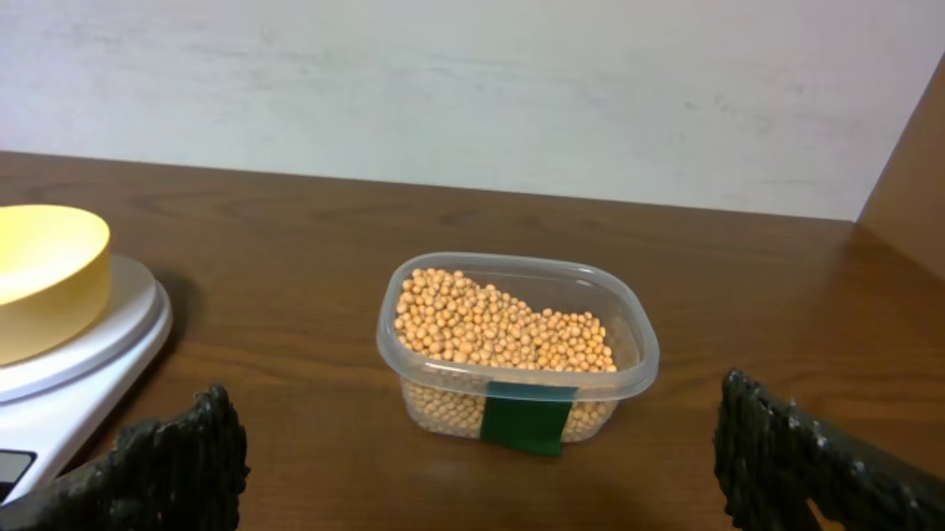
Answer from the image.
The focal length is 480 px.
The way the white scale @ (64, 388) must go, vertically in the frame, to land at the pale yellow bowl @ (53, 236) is up.
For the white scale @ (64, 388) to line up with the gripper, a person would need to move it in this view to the right.
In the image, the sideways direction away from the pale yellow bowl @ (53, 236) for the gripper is right.
